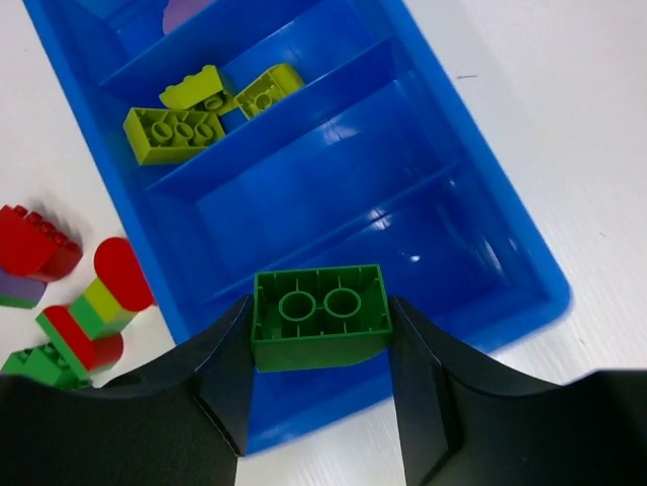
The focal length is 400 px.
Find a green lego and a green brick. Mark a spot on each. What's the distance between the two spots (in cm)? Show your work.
Green lego: pixel (319, 318), depth ≈ 13.8 cm
Green brick: pixel (97, 311), depth ≈ 30.1 cm
Gap across the image ≈ 17.6 cm
Depth gap = 30.1 − 13.8 = 16.3 cm
Total distance = √(gap across the image² + depth gap²) = √(17.6² + 16.3²) = 24.0 cm
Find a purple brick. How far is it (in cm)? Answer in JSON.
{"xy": [21, 293], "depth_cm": 32.7}
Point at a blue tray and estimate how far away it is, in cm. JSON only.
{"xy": [369, 167], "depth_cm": 28.1}
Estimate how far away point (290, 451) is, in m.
0.296
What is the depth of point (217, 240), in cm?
30.6
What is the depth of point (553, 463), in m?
0.046
